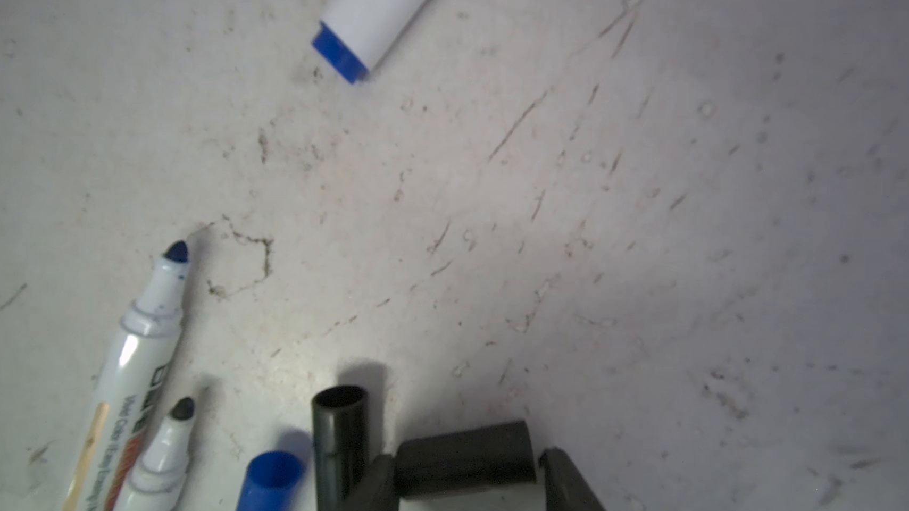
**Question:** If the gripper's lateral error is its position minus the blue cap at x=276, y=467's, with leftward positive in the camera view, is that error positive or negative?
Options: positive | negative
**Answer:** negative

**Question:** A puck slides from the blue cap at x=276, y=467 horizontally toward the left border of the image. Will it go over the image's central vertical line?
Options: no | yes
**Answer:** no

